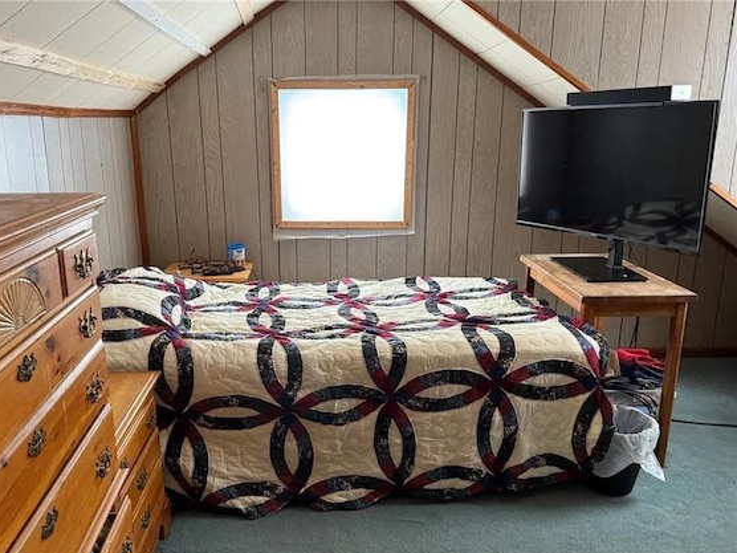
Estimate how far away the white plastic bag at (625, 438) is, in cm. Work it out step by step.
Edges: (616, 404), (615, 475)
Actual size: about 25.8 cm
Size in the image = sqrt((616 - 615)^2 + (475 - 404)^2) = 71 px
Focal length: about 660 px
Distance from the camera = focal length * actual size / size in the image = 660 * 25.8 / 71 = 239.8 cm
